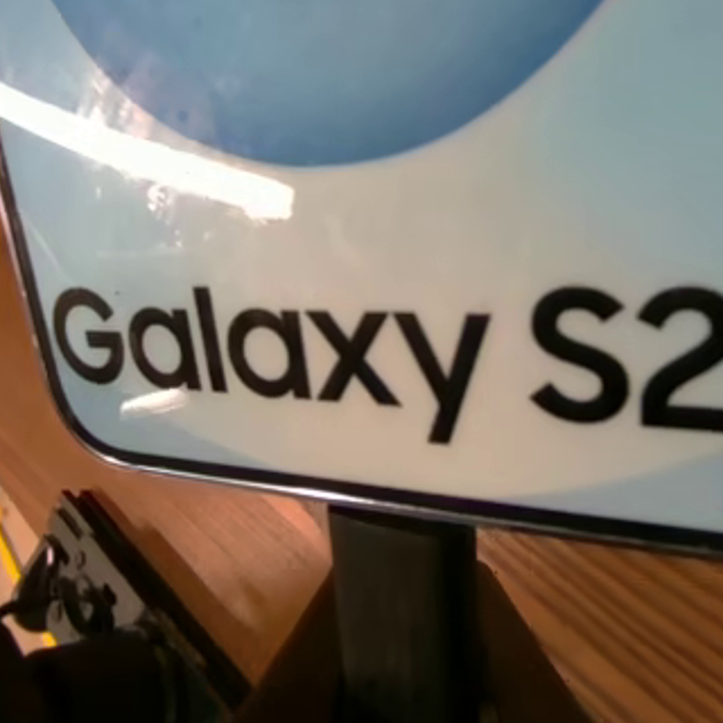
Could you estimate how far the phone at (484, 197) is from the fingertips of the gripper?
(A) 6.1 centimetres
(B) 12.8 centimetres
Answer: (A) 6.1 centimetres
